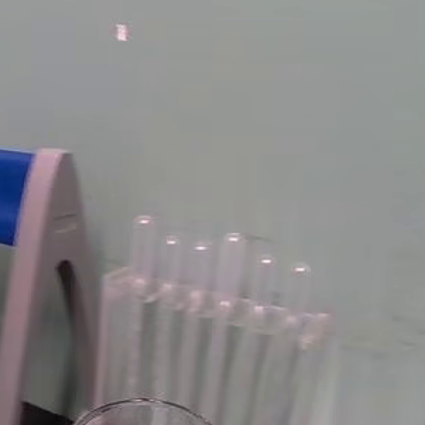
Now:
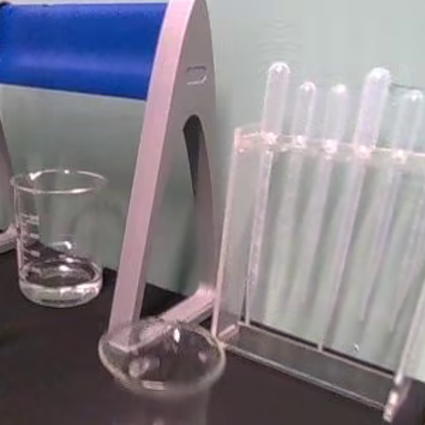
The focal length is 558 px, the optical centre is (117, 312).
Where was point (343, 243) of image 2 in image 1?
[216, 381]
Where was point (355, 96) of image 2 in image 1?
[214, 256]
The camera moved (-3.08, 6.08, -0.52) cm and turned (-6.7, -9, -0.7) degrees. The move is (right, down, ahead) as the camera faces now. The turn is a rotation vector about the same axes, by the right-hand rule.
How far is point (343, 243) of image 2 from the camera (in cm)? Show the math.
Match in image 1: (216, 381)
Lens distortion: small
Corrected for the turn = (216, 381) rotated by (6.7, 9, 0.7) degrees = (308, 319)
Parallax in y = 319 - 243 = 76 px
Pixels from centre = 319 - 312 = 7 px
Depth = (focal length * move down - pixels from centre * move ahead) / parallax = (558 * 6.08 - 7 * (-0.52)) / 76 = (3392.64 - (-3.64)) / 76 = 3396.28 / 76 = 44.7 cm
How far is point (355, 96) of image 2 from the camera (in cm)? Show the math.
Match in image 1: (214, 256)
Lens distortion: small
Corrected for the turn = (214, 256) rotated by (6.7, 9, 0.7) degrees = (312, 187)
Parallax in y = 187 - 96 = 91 px
Pixels from centre = 187 - 312 = -125 px
Depth = (focal length * move down - pixels from centre * move ahead) / parallax = (558 * 6.08 - (-125) * (-0.52)) / 91 = (3392.64 - 65) / 91 = 3327.64 / 91 = 36.6 cm
